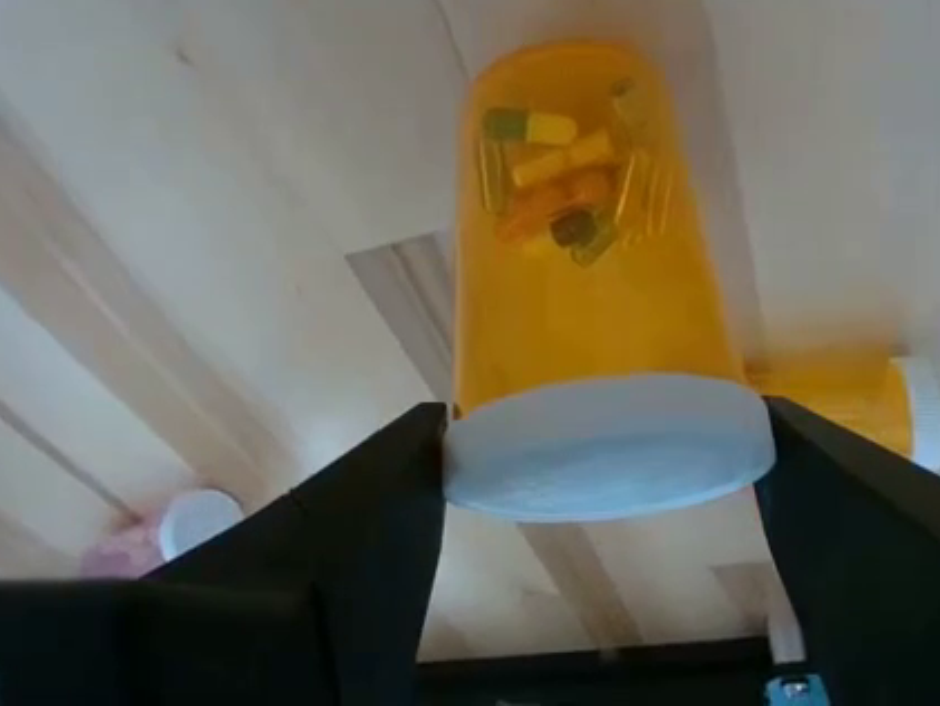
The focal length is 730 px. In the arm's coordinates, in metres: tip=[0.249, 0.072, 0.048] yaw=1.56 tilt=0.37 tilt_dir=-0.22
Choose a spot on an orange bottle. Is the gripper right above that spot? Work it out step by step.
Orange bottle: at (586, 215)
Where the gripper would land: (604, 215)
Offset right in the picture ≈ -0.004 m
Offset up in the picture ≈ 0.031 m
Picture right, in the arm's axes = (cos(yaw), sin(yaw)) = (cos(1.56), sin(1.56)) = (0.011, 1.000)
Picture up, in the arm's axes = (-sin(yaw), cos(yaw)) = (-1.000, 0.011)
Move = offset right × picture right + offset up × picture up = -0.004 × (0.011, 1.000) + 0.031 × (-1.000, 0.011) = (-0.031, -0.004) m
Target = tip + move = (0.249, 0.072) + (-0.031, -0.004) = (0.218, 0.068) m
Distance to move = √((-0.031)² + (-0.004)²) = 0.031 m
Lined up (within 0.02 m)? 0.031 ≥ 0.02, so no
